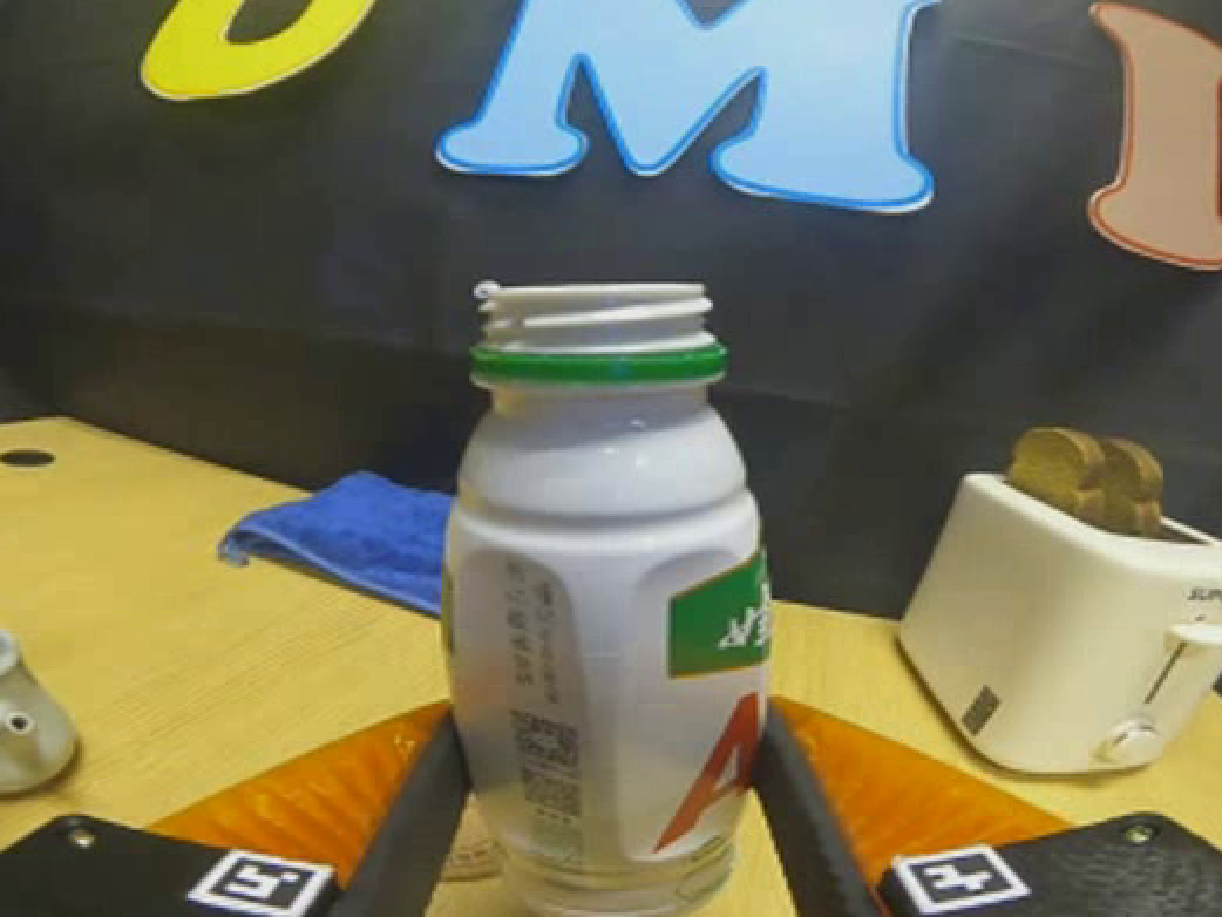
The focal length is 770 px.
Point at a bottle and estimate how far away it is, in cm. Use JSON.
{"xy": [606, 559], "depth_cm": 10.5}
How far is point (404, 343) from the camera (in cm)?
60.1
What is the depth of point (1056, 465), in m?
0.34
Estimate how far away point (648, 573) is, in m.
0.11
